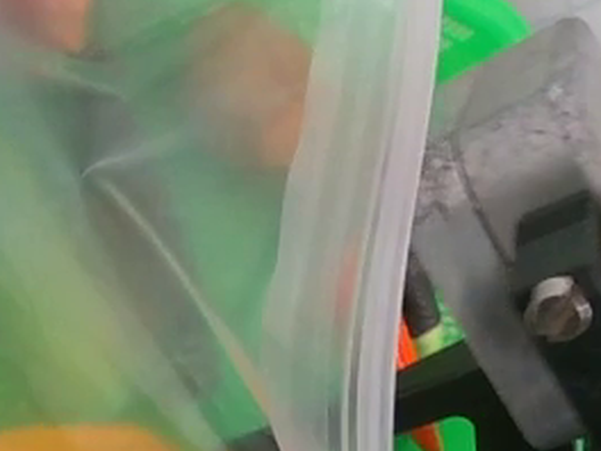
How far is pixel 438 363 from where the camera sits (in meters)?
0.175

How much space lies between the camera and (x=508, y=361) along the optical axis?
0.329 feet

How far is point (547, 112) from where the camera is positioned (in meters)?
0.093

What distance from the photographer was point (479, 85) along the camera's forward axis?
10.9 centimetres

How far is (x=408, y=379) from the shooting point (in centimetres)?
17.6

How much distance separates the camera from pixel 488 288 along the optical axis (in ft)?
0.328

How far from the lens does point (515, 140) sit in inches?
3.71
